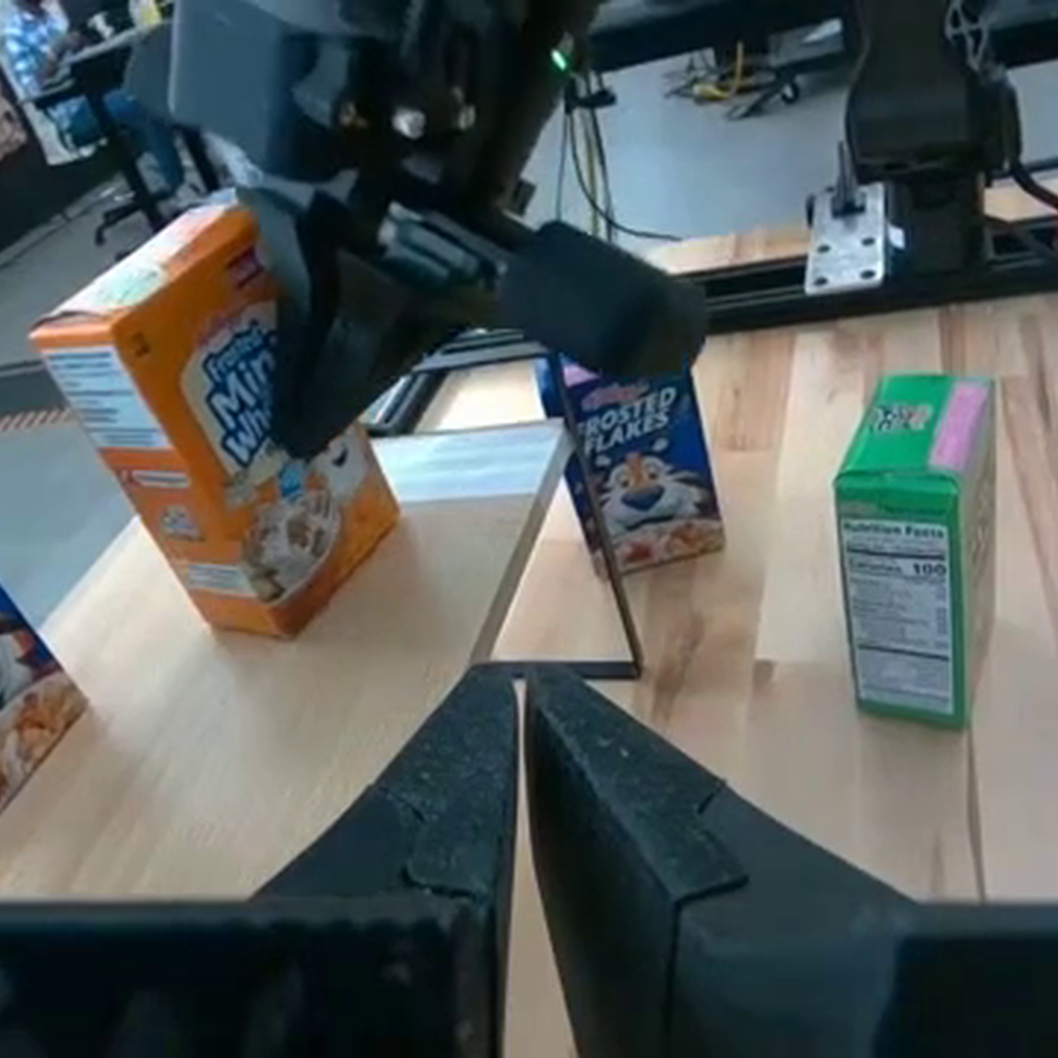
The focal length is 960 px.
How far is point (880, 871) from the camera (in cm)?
34.6
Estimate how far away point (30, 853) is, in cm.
28.2
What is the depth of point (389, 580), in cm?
33.2
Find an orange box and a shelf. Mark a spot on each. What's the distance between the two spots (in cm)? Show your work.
Orange box: at (233, 415), depth ≈ 29.1 cm
Shelf: at (254, 739), depth ≈ 29.1 cm
Gap across the image ≈ 9.9 cm
Depth gap = 29.1 - 29.1 = 0.0 cm
Distance = sqrt(gap across the image^2 + depth gap^2) = sqrt(9.9^2 + 0.0^2) = 9.9 cm
